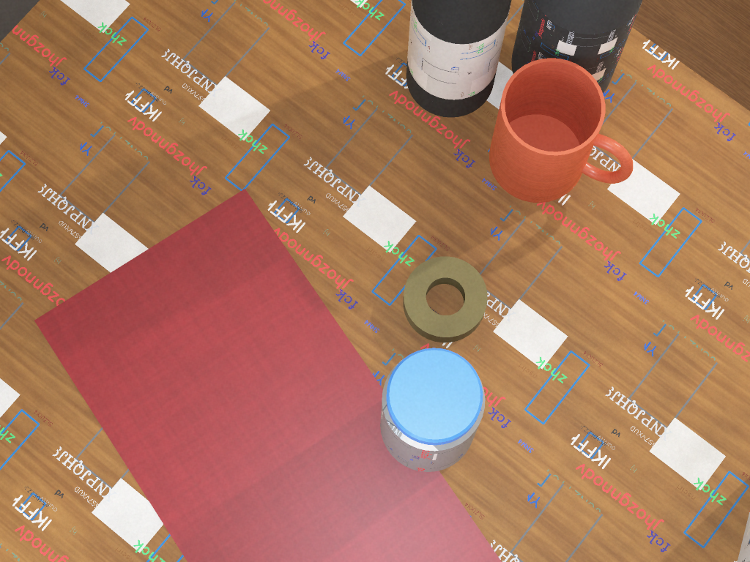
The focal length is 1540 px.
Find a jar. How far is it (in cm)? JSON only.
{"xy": [431, 409], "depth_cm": 111.6}
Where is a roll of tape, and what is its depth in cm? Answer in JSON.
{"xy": [455, 278], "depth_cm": 125.7}
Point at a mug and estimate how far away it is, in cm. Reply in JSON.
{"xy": [551, 122], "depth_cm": 131.1}
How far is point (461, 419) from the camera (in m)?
1.114
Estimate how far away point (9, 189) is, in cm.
129.4
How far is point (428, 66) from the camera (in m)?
1.232
